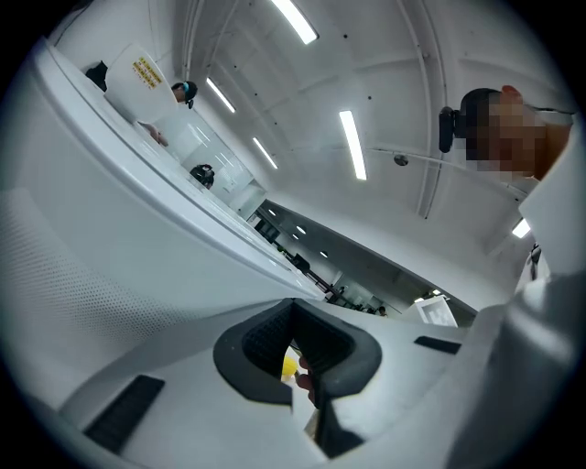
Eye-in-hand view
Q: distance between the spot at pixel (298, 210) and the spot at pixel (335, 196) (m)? 1.241
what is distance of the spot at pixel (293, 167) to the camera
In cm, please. 507.3
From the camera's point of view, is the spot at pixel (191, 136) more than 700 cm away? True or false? false
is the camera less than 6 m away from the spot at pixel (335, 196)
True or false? true
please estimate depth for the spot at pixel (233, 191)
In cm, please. 486.3
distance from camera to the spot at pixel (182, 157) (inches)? 135.4
